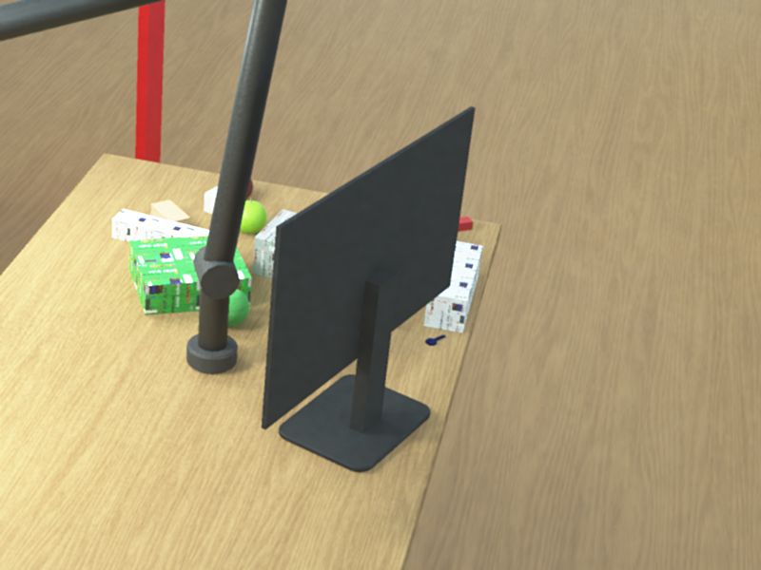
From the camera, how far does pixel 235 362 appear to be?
262.0cm

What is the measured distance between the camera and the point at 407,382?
2.64 metres

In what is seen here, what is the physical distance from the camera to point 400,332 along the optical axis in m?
2.77

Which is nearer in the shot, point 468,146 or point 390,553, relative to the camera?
point 390,553

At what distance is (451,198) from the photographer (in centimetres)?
252.6

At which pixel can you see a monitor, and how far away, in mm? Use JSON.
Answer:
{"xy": [361, 296], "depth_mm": 2368}

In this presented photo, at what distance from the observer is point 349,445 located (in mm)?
2452

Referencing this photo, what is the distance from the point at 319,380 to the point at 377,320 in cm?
12.9

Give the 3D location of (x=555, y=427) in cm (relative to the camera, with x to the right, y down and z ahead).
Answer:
(43.5, 35.7, 394.5)

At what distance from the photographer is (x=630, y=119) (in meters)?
5.66

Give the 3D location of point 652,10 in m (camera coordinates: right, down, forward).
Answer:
(1.144, -1.156, 6.667)

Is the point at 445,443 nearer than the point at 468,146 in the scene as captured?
No

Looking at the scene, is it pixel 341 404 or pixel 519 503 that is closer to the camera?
pixel 341 404

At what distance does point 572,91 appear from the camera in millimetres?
5824

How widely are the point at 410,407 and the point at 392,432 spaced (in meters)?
0.08

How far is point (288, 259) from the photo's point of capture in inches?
83.91

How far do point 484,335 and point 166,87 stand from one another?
178.4 cm

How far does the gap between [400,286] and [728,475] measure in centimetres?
165.4
